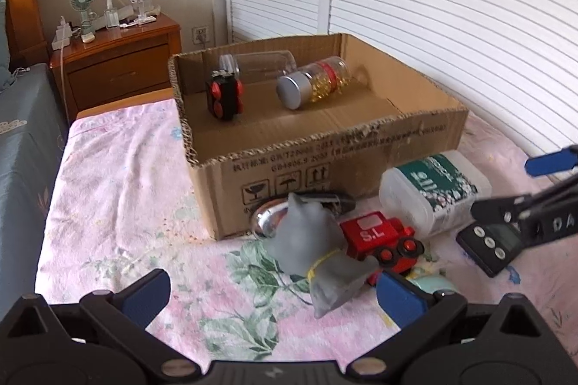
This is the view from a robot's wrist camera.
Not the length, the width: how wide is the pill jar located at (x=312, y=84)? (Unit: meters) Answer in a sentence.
Edge to edge, the pill jar located at (x=312, y=84) spans 0.042 m.
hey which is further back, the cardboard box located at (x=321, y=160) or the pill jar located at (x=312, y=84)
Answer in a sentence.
Of the pair the cardboard box located at (x=321, y=160) and the pill jar located at (x=312, y=84), the one farther out is the pill jar.
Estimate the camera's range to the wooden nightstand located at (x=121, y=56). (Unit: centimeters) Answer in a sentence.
Seen from the camera, the wooden nightstand located at (x=121, y=56) lies at a depth of 93.8 cm.
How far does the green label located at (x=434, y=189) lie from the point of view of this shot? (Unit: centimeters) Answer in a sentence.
Looking through the camera, the green label located at (x=434, y=189) is about 23.2 cm away.
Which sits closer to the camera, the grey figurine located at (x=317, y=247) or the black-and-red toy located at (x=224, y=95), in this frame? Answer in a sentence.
Between the black-and-red toy located at (x=224, y=95) and the grey figurine located at (x=317, y=247), the nearer to the camera turns out to be the grey figurine.
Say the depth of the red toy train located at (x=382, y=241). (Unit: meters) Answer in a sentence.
Relative to the camera, the red toy train located at (x=382, y=241) sits at a depth of 0.212 m.
